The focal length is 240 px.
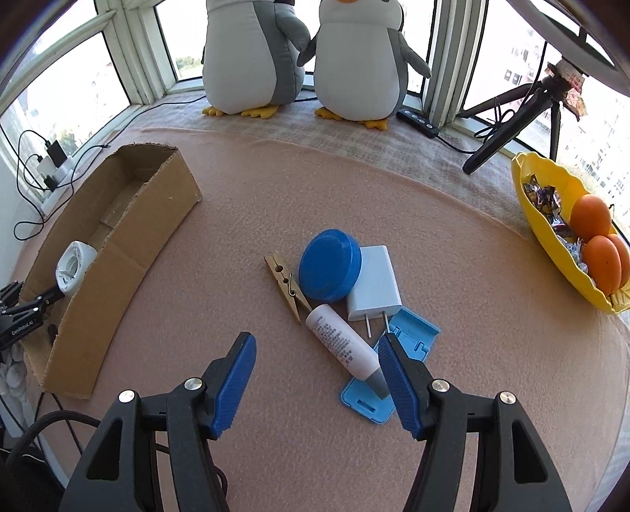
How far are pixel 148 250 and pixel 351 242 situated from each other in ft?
0.58

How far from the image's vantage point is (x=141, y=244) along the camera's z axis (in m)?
0.17

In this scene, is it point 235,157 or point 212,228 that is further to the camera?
point 235,157

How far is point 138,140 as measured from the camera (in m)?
0.33

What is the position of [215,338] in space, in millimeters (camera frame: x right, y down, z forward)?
(-74, 48, 165)

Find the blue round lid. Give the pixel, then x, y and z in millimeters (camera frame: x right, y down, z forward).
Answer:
(330,266), at (9, -5, 154)

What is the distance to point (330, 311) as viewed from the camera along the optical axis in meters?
0.15

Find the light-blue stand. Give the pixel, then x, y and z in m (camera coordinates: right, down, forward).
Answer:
(410, 329), at (0.066, 0.039, 0.159)

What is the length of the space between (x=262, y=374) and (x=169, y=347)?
81mm

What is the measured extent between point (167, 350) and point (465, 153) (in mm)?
399

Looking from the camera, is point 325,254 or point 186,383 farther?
point 325,254

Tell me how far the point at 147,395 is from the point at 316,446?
0.14 m

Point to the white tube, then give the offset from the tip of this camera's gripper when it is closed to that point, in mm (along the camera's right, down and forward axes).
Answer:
[343, 343], offset (15, 4, 10)

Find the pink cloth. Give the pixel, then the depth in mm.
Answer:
[473,355], 149 mm

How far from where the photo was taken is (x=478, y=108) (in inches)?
8.91

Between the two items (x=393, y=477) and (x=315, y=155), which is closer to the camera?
(x=393, y=477)

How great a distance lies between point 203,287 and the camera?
18.4 centimetres

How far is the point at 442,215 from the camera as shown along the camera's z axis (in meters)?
0.21

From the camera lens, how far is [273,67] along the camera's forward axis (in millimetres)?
243

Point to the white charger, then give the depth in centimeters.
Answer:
[374,284], 15.5 centimeters

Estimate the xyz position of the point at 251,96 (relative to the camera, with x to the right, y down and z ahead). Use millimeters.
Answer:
(-96, -263, 281)

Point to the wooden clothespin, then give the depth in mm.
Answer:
(286, 290), 168 mm

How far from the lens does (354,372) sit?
135mm
